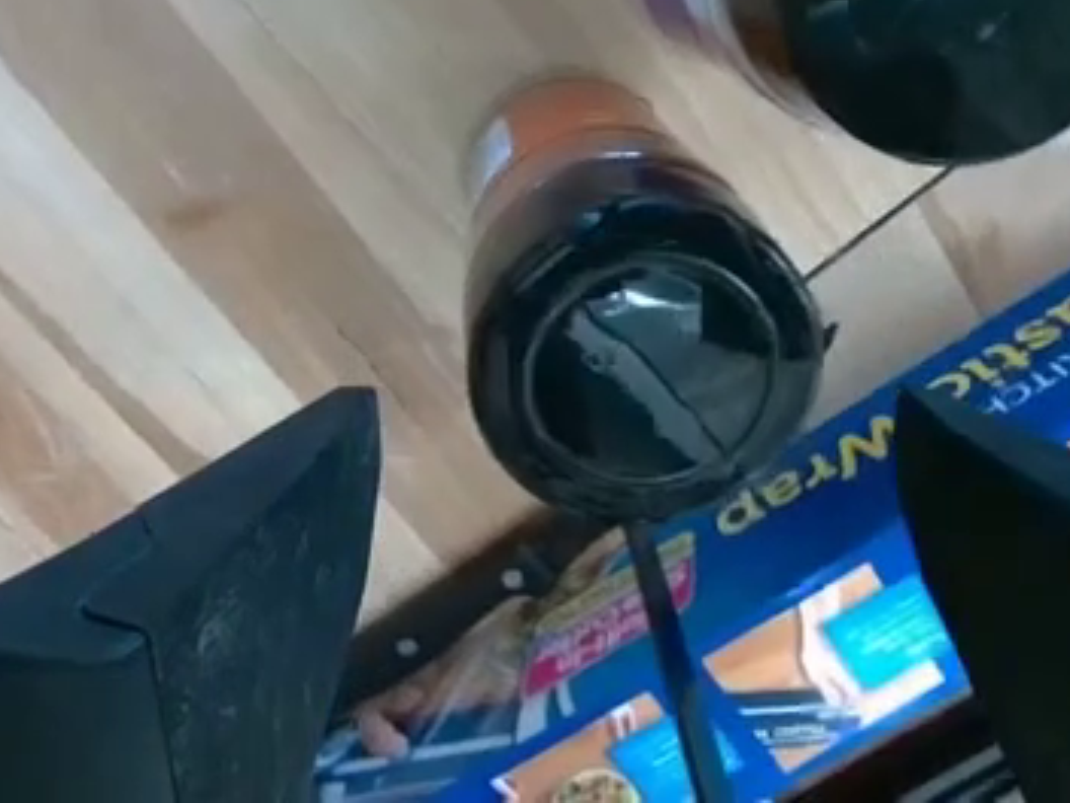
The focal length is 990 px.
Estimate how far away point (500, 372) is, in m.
0.120
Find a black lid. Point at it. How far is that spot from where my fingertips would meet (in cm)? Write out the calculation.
Where the fingertips would meet: at (647, 427), depth ≈ 10.9 cm
Black lid: at (642, 366), depth ≈ 12.0 cm
Forward = object depth - fingertip depth = 12.0 - 10.9 = 1.1 cm
Right of the fingertips ≈ 0.0 cm
Down from the fingertips ≈ -0.6 cm
Total distance = √(forward² + right² + down²) = √(1.1² + 0.0² + (-0.6)²) = 1.3 cm
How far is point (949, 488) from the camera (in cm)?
9.3
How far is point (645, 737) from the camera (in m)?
0.258
